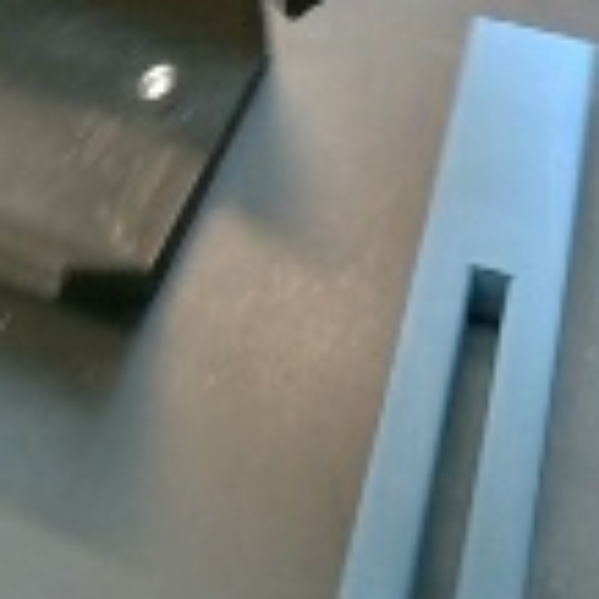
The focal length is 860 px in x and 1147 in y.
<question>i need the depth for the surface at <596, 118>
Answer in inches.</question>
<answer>~10.3 in.</answer>
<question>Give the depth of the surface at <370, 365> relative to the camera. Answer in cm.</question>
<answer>~22.8 cm.</answer>
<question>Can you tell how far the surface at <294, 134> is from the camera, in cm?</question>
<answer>~27.1 cm.</answer>
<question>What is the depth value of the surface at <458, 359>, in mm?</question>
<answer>~224 mm.</answer>
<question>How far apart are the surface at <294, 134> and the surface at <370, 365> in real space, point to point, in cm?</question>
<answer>~7.0 cm.</answer>
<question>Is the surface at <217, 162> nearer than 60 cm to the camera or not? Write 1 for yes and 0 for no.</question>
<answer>1</answer>
